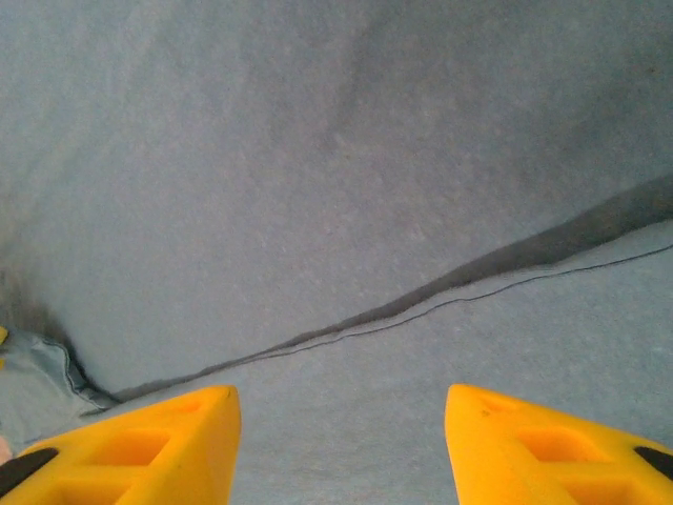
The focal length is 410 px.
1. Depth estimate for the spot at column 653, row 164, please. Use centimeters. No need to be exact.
12
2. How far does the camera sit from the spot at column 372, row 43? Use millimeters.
144
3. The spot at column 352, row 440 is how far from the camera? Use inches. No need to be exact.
8
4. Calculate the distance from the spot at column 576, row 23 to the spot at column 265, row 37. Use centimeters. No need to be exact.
11
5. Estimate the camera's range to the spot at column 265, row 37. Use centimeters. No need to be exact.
16
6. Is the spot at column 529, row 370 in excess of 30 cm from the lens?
No.
